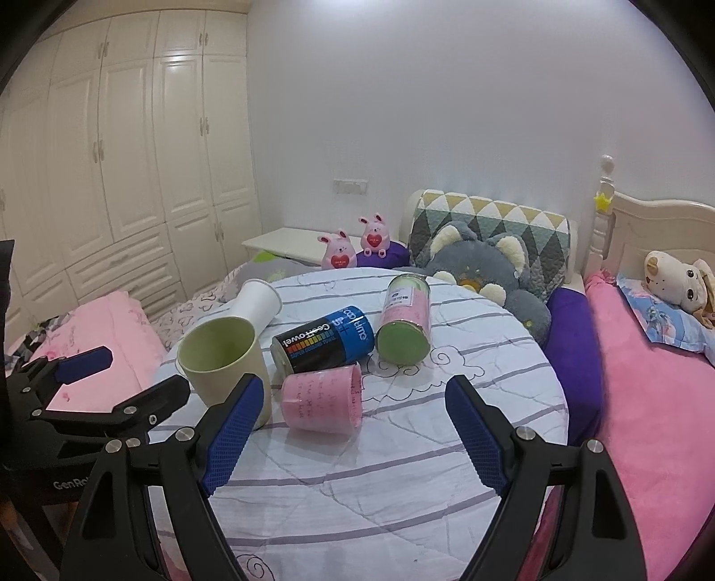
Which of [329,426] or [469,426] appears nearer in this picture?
[469,426]

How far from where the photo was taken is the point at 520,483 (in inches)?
1.99

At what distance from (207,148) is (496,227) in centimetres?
184.1

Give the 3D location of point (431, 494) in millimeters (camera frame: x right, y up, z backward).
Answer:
(64, -153, -180)

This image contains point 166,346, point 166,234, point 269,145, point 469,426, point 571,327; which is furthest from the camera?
point 269,145

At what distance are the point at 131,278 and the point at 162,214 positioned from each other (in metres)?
0.462

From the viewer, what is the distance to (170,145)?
1.263 meters

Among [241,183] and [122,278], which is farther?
[241,183]

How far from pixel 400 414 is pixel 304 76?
1.823 metres

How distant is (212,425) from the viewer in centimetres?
7.6

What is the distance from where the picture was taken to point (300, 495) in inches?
7.35

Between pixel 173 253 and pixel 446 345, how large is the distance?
6.095 ft

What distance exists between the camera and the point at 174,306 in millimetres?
1675

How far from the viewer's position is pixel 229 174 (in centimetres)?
171.7

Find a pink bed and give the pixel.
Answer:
(647, 402)

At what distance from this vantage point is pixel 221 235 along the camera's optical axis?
1.841 metres

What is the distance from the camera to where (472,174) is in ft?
3.341

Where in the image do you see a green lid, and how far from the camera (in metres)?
(404,323), 0.299 metres

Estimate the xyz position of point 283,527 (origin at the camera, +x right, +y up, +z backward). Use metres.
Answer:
(-0.054, -0.173, -0.158)
